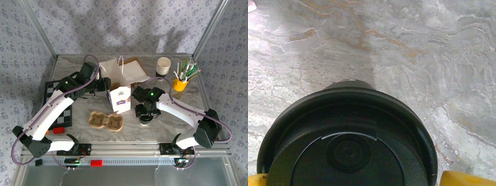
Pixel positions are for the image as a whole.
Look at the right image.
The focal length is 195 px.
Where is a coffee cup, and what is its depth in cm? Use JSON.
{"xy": [349, 138], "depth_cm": 7.7}
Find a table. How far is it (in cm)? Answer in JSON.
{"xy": [418, 38], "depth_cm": 17.9}
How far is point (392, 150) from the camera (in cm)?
7.7
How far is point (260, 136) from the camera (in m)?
0.207
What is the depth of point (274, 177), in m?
0.080
